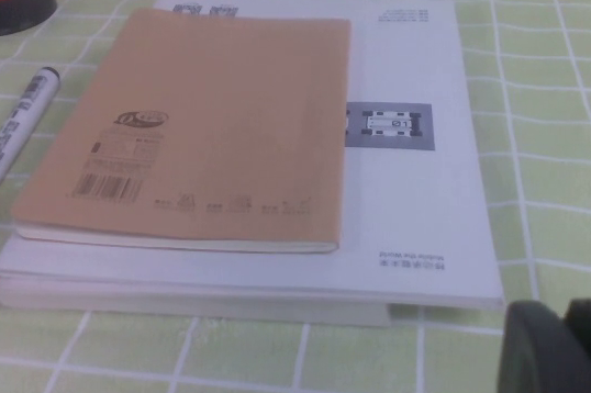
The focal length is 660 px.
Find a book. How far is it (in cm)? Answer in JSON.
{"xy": [202, 137], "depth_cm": 33.3}
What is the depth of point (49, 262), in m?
0.28
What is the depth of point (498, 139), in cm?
37.4
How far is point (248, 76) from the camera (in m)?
0.38
